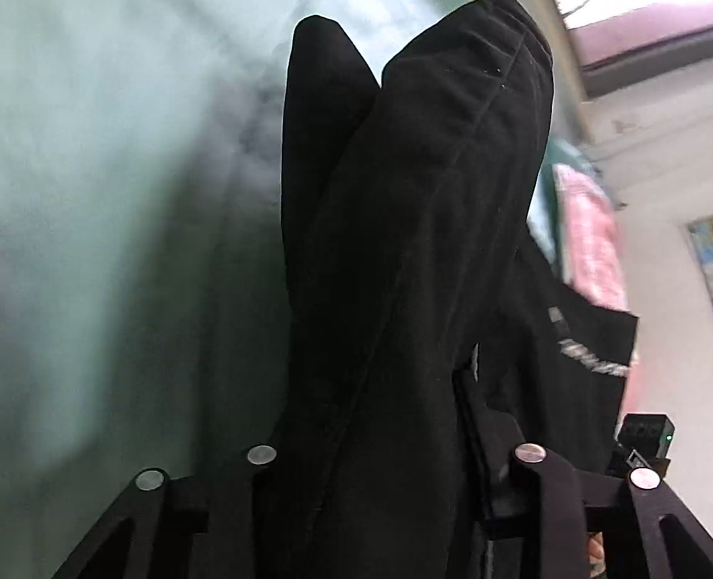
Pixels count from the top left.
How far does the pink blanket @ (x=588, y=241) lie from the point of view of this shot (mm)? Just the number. 807
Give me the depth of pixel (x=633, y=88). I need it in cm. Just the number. 86.2
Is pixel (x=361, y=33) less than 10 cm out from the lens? no
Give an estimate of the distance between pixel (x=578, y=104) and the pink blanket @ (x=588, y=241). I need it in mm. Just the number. 430
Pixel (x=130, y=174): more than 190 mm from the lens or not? no
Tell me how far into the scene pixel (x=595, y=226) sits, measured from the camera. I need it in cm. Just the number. 82.8
